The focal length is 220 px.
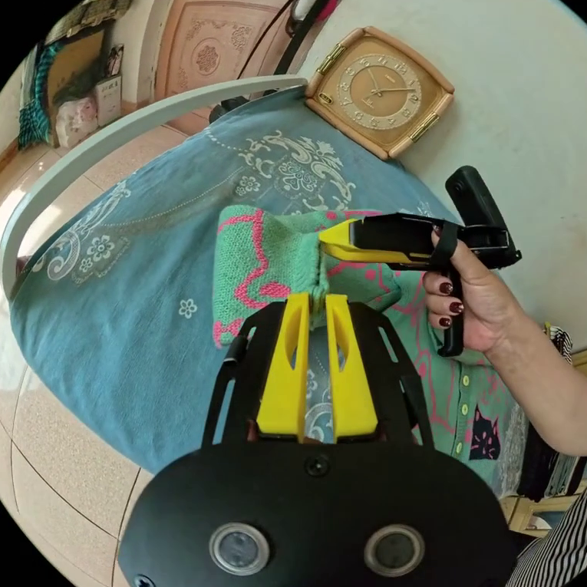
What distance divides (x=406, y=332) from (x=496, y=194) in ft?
2.768

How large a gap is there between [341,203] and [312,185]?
83 millimetres

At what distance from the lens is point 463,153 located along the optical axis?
0.583m

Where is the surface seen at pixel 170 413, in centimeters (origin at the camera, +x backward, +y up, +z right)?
(-23.3, -15.3, -16.6)

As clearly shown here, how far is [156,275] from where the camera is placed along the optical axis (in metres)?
0.288

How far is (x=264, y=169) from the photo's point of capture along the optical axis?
441 millimetres

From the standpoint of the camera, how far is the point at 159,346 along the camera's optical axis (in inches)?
10.17

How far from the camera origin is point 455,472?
3.5cm

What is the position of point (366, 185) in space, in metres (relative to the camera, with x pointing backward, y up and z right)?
(-0.579, 0.329, 0.212)

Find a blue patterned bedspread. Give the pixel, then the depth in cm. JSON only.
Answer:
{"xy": [123, 297], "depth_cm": 25.8}

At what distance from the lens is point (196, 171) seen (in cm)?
37.2

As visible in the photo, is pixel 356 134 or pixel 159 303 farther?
pixel 356 134

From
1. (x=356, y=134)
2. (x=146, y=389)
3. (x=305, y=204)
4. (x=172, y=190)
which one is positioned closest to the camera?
(x=146, y=389)

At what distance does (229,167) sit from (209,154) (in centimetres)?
5.8

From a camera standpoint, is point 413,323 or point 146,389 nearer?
point 146,389

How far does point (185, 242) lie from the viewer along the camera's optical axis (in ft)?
1.053

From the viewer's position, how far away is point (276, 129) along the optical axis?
51.3 cm

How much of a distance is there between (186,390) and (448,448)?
0.559m
